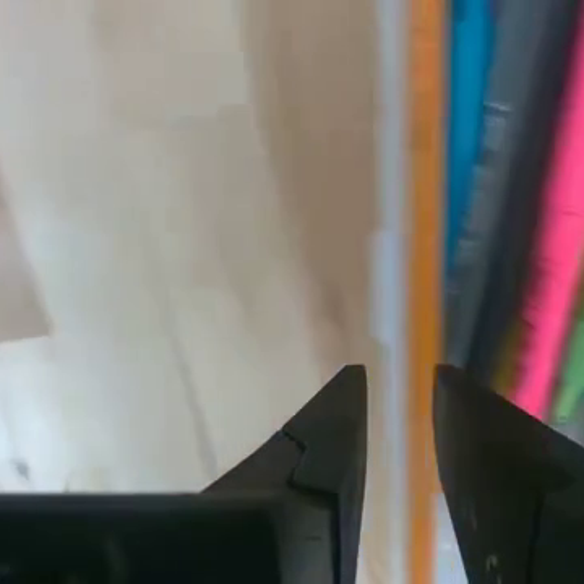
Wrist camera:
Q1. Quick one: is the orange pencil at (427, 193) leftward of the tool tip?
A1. no

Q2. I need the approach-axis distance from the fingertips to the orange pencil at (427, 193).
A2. 48 millimetres

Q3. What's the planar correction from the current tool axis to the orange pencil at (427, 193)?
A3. right 11 millimetres and up 31 millimetres

